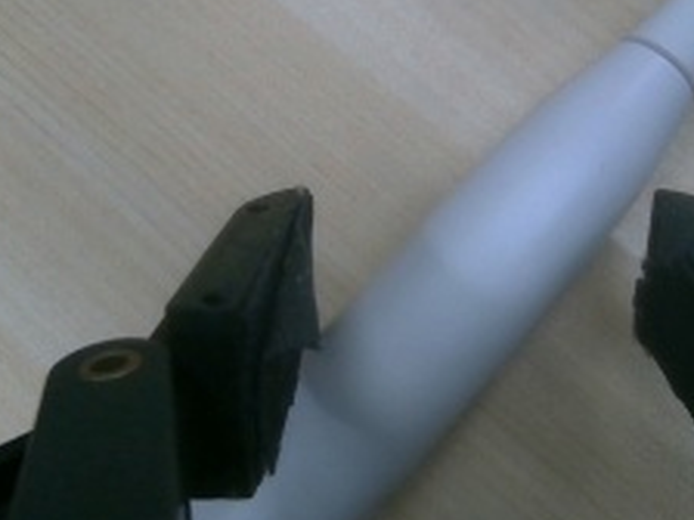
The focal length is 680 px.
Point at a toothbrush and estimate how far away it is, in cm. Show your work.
Pixel: (438, 323)
Opposite edges: (505, 143), (607, 230)
Size in pixels = sqrt((607 - 505)^2 + (230 - 143)^2) = 134 px
True size ≈ 2.3 cm
Depth = focal length * true size / size in pixels = 680 * 2.3 / 134 = 11.7 cm
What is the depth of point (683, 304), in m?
0.083
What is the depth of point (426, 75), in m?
0.130
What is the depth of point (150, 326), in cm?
12.6
